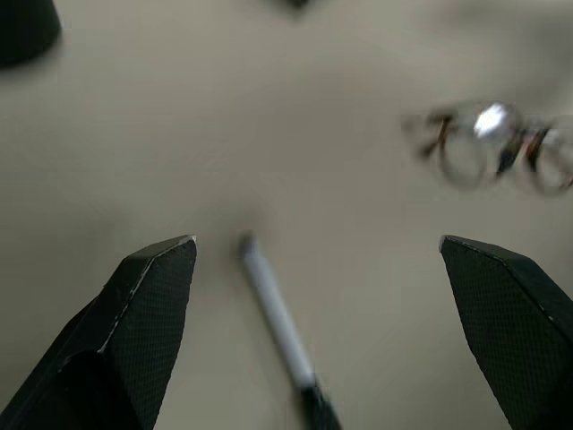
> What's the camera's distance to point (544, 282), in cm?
It's roughly 7 cm from the lens.
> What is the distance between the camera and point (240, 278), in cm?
16 cm.
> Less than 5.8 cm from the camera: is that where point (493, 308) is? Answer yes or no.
No
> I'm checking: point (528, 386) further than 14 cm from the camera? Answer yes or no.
No
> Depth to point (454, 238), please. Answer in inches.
It's about 4 in away.
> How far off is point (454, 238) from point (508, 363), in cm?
approx 4 cm
